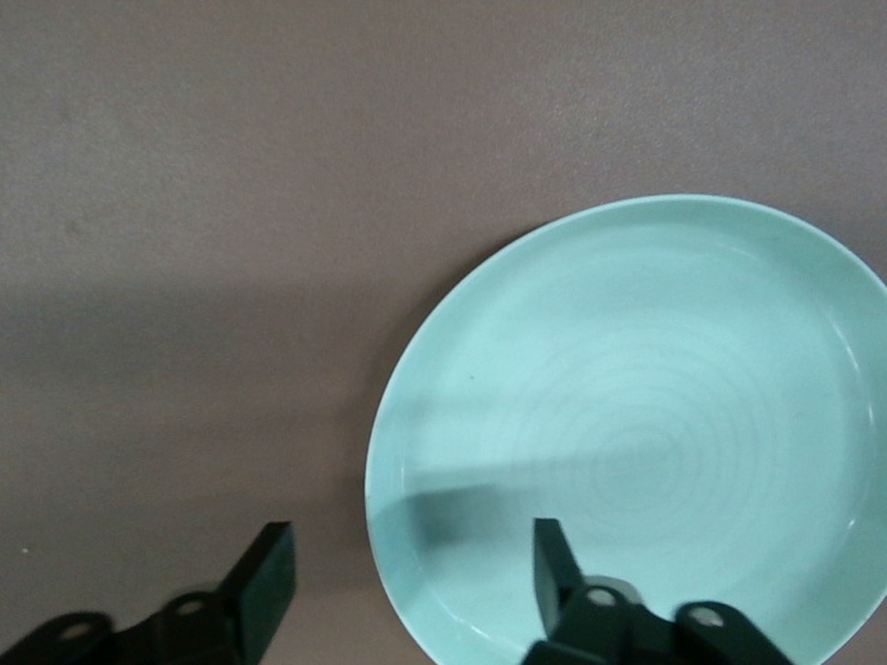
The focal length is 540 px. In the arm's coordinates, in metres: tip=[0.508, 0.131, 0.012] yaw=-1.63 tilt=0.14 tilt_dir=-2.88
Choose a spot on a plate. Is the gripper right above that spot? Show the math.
Plate: at (654, 374)
Where the gripper would land: (415, 507)
Gap right in the picture ≈ 0.082 m
Gap up in the picture ≈ 0.044 m
Picture right, in the arm's axes = (cos(yaw), sin(yaw)) = (cos(-1.63), sin(-1.63)) = (-0.059, -0.998)
Picture up, in the arm's axes = (-sin(yaw), cos(yaw)) = (0.998, -0.059)
Move = gap right * picture right + gap up * picture up = 0.082 * (-0.059, -0.998) + 0.044 * (0.998, -0.059) = (0.039, -0.084) m
Goal = tip + move = (0.508, 0.131) + (0.039, -0.084) = (0.547, 0.047) m
Length of the move = sqrt(0.039^2 + (-0.084)^2) = 0.093 m
Lined up (within 0.02 m)? 0.093 >= 0.02, so no
